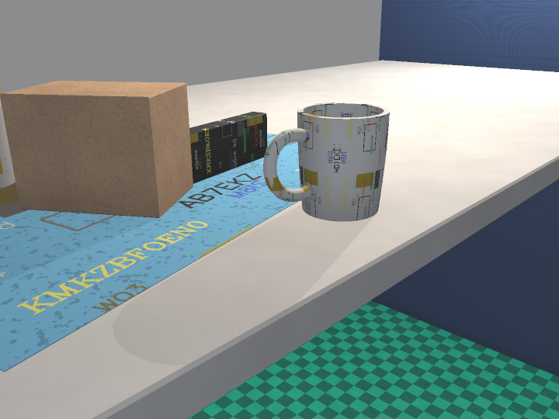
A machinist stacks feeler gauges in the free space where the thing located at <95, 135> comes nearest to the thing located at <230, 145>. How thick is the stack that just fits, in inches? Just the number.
0.2
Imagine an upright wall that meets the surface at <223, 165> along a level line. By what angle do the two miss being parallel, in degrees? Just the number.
0
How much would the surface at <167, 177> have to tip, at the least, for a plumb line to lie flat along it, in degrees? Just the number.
0
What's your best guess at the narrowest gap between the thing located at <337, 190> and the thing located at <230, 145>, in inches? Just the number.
4.3
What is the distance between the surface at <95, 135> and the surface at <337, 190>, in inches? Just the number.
7.4
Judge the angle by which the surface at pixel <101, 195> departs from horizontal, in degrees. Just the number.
90
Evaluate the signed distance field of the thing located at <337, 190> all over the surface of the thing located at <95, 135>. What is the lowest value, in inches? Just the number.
3.3
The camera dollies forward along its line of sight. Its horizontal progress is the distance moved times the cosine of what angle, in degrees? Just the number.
20
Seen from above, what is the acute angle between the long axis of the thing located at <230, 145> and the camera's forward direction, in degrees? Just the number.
34
